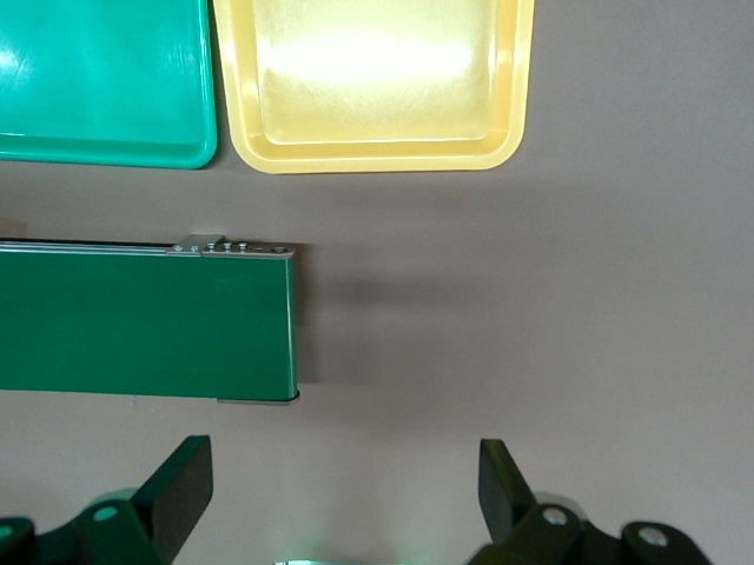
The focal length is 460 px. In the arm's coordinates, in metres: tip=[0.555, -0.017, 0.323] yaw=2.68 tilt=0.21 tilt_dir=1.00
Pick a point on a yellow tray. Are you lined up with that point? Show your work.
Yellow tray: pixel (342, 85)
Going straight down, the gripper lands at: (373, 242)
Error right in the image ≈ -0.027 m
Error up in the image ≈ 0.151 m
Image right, in the arm's axes = (cos(yaw), sin(yaw)) = (cos(2.68), sin(2.68)) = (-0.895, 0.445)
Image up, in the arm's axes = (-sin(yaw), cos(yaw)) = (-0.445, -0.895)
Move = error right × image right + error up × image up = -0.027 × (-0.895, 0.445) + 0.151 × (-0.445, -0.895) = (-0.043, -0.147) m
New position = tip + move = (0.555, -0.017) + (-0.043, -0.147) = (0.512, -0.164) m
Length of the move = √((-0.043)² + (-0.147)²) = 0.153 m
Lined up (within 0.02 m)? 0.153 ≥ 0.02, so no
